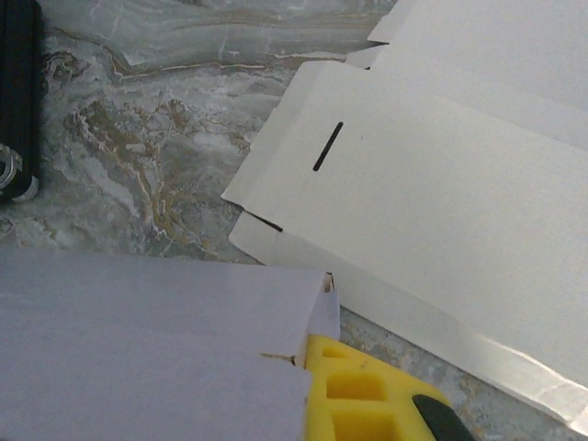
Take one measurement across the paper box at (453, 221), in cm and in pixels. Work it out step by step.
True span ≈ 15.6 cm
Opposite edges: (395, 331), (506, 123)
Span in the image = √((506 − 395)² + (331 − 123)²) = 236 px
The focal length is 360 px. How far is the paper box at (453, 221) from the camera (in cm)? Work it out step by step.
Depth = focal length × true span ÷ span in the image = 360 × 15.6 ÷ 236 = 23.8 cm
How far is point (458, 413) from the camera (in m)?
0.204
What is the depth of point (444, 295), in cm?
21.2
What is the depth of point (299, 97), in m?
0.265
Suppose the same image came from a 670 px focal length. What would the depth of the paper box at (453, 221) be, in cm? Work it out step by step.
Depth = focal length × true span ÷ span in the image = 670 × 15.6 ÷ 236 = 44.3 cm
